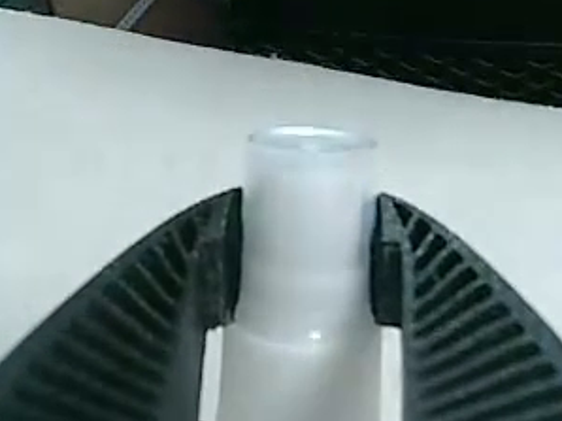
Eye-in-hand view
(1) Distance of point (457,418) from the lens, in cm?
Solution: Around 9.2 cm.
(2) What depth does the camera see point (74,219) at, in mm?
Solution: Around 428 mm.
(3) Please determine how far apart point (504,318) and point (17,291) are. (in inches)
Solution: Around 12.7 in.
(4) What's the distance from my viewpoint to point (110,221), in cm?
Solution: Around 42.8 cm.
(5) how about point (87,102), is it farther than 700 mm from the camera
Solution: No.
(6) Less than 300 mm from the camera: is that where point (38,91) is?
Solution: No.
